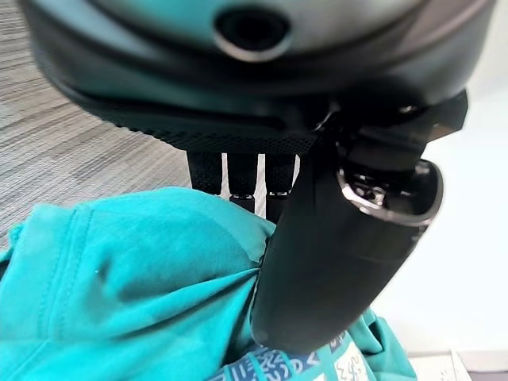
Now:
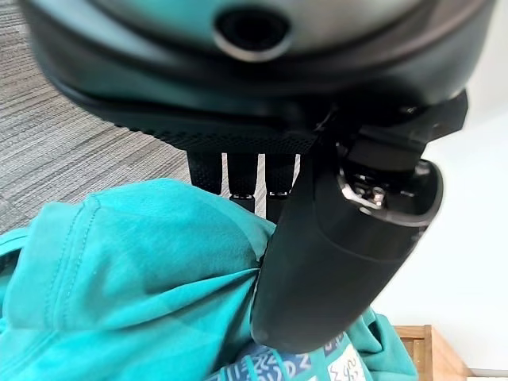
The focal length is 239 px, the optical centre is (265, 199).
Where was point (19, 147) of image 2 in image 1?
out of view
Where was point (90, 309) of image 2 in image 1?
moved
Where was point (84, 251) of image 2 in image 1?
moved
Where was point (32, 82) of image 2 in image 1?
out of view
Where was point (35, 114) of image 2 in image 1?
out of view
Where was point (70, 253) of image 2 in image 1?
moved
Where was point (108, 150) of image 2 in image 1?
[31, 141]
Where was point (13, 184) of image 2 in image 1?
out of view
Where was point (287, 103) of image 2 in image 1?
on the gripper
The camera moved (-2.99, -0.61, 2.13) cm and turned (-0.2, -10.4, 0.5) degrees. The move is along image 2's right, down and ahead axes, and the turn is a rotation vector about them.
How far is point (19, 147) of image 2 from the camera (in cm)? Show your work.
Match in image 1: out of view, so can't triangulate
Estimated depth ≈ 51.2 cm
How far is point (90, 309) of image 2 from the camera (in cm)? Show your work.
Match in image 1: it moved, so can't triangulate
Estimated depth ≈ 8.3 cm
